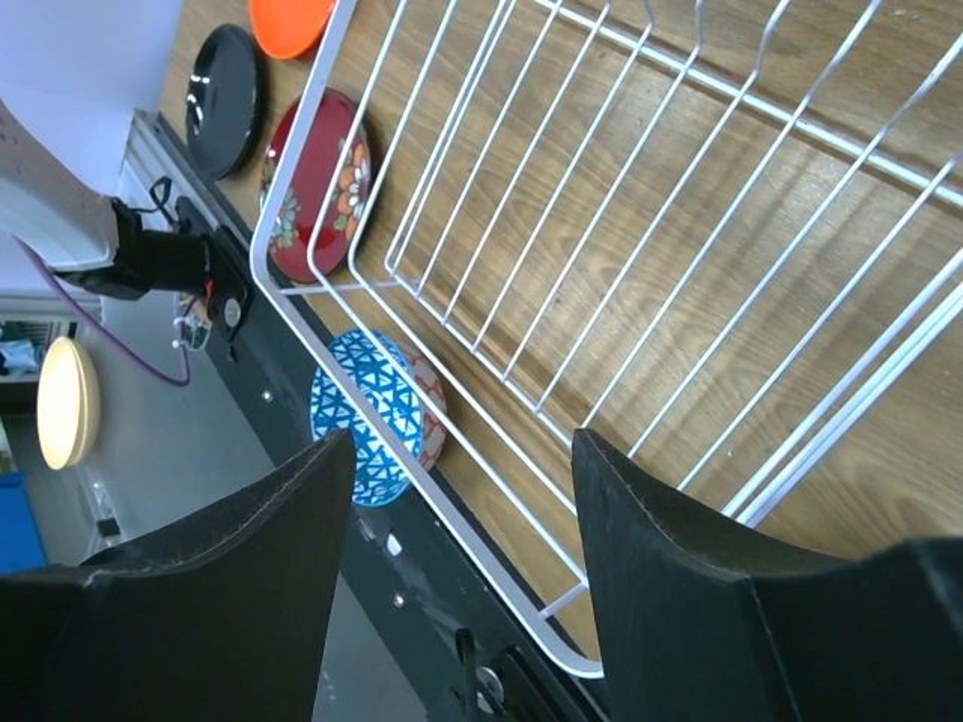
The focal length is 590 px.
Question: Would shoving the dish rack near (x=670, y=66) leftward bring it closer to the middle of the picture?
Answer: Yes

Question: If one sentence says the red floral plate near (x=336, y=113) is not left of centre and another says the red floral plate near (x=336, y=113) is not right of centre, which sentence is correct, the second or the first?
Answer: The second

